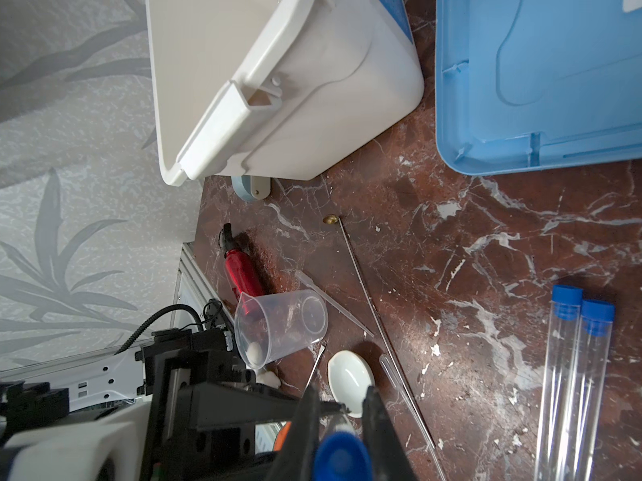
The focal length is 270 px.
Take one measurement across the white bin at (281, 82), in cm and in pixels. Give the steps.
Physical size ≈ 26.7 cm
Edge pixels: (154, 93), (422, 82)
Size in the image = √((422 - 154)² + (93 - 82)²) = 268 px
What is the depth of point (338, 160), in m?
0.327
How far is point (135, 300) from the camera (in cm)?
71.1
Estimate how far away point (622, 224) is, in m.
0.174
